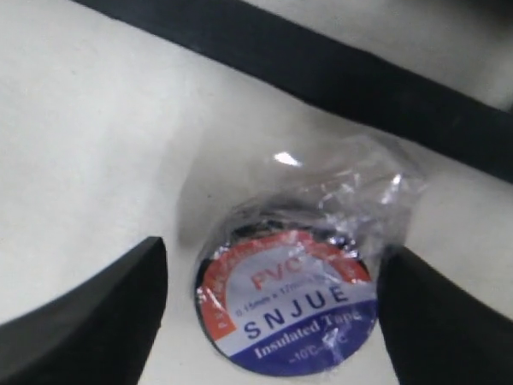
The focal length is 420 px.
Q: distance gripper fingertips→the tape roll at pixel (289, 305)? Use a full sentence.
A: The Euclidean distance from the gripper fingertips to the tape roll at pixel (289, 305) is 0.9 centimeters.
